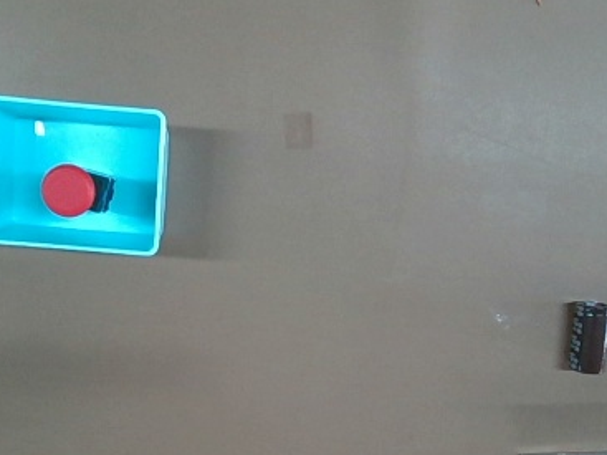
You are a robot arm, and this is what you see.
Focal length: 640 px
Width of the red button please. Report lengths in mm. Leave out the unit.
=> 38
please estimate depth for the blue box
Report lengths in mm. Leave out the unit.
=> 534
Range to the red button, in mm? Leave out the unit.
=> 468
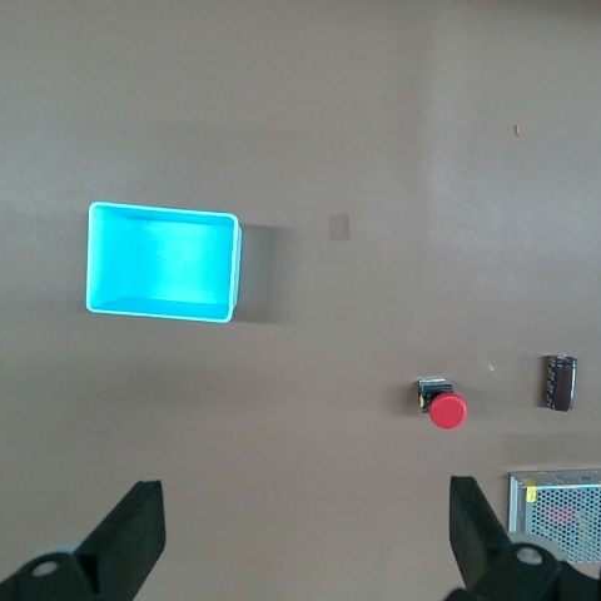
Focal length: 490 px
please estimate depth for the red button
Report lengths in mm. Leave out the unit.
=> 503
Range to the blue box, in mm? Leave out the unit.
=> 547
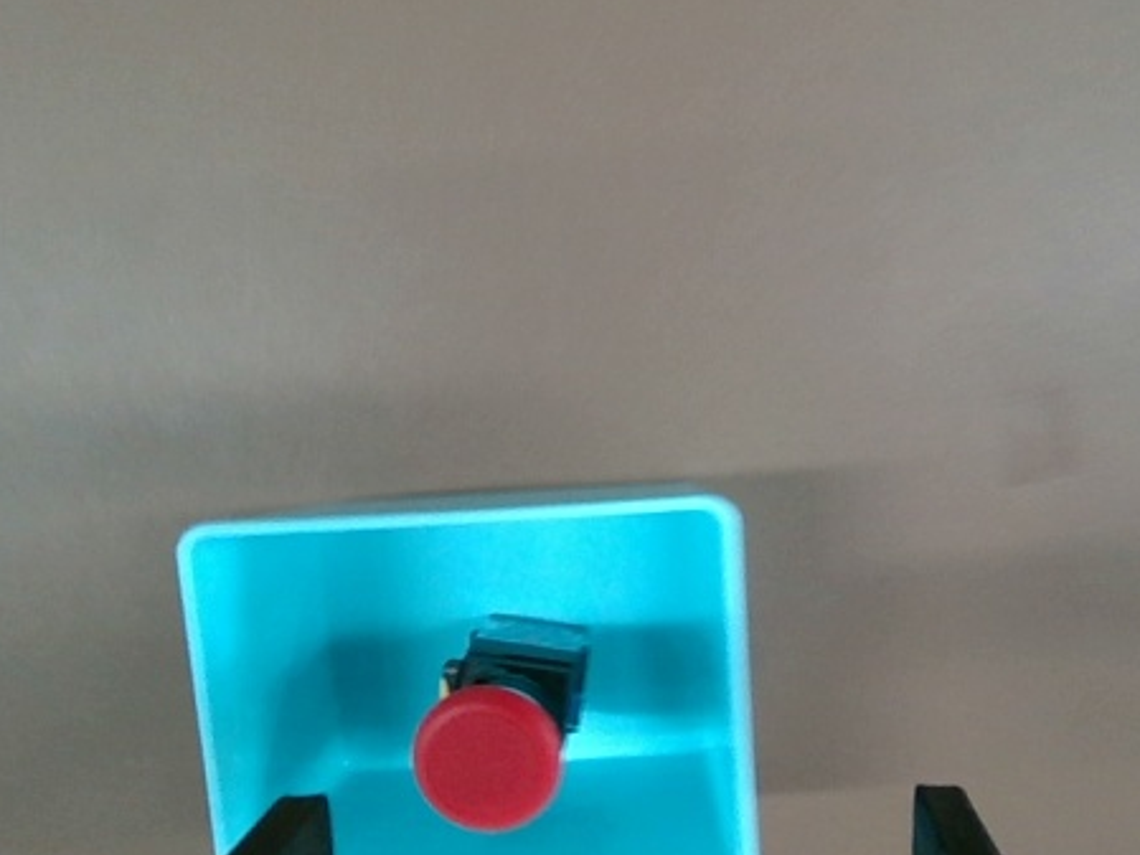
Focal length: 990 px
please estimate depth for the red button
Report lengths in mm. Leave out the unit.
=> 248
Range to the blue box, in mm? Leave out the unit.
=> 321
